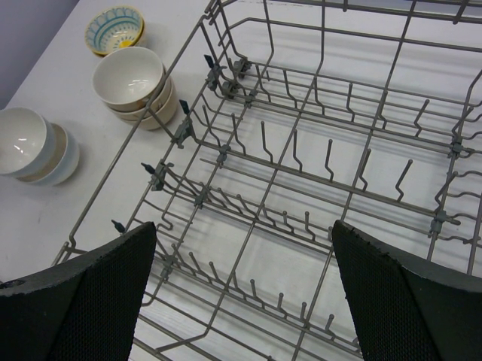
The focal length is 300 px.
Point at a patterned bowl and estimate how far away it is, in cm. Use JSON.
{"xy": [116, 29], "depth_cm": 61.3}
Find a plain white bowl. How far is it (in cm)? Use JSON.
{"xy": [64, 162], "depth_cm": 48.7}
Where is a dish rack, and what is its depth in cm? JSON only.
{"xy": [283, 150], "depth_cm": 46.5}
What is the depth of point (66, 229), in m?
0.519
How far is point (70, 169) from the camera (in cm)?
50.6
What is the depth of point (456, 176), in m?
0.393
